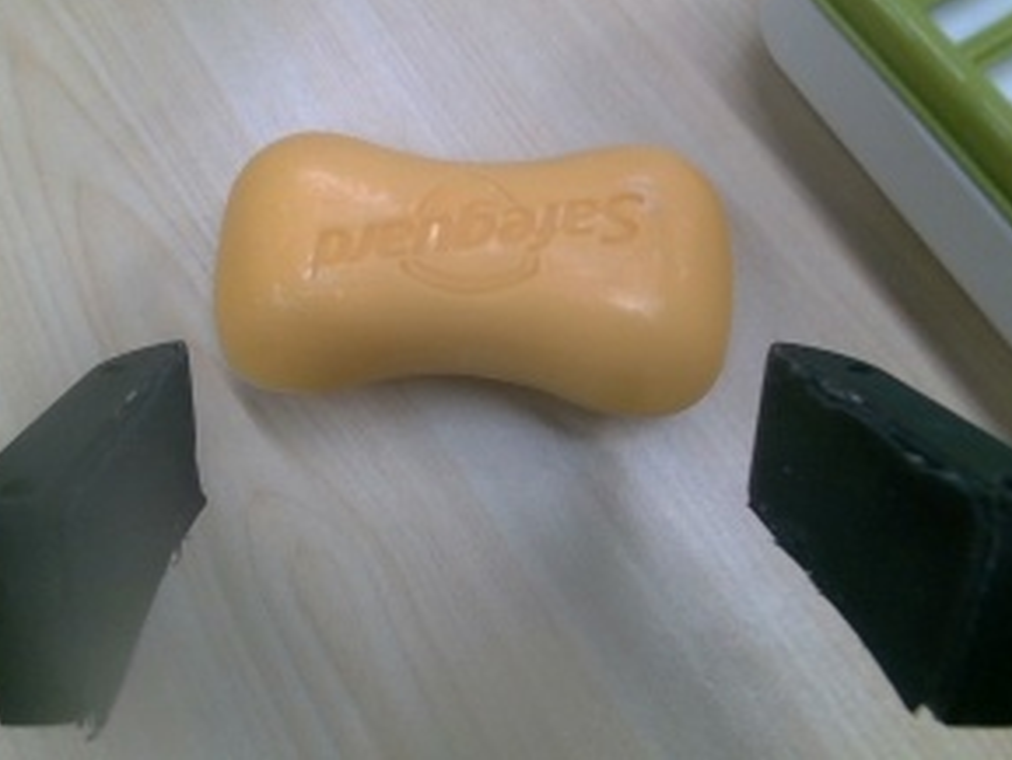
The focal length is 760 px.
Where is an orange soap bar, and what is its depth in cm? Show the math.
Position in the image: (537, 274)
Endpoints: (220, 262), (730, 284)
Size in pixels = √((730 - 220)² + (284 - 262)²) = 510 px
Actual size ≈ 9.0 cm
Depth = focal length · actual size / size in pixels = 760 · 9.0 / 510 = 13.4 cm
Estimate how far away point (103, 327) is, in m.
0.16
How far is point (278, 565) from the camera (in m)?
0.15
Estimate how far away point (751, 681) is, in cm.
13.7
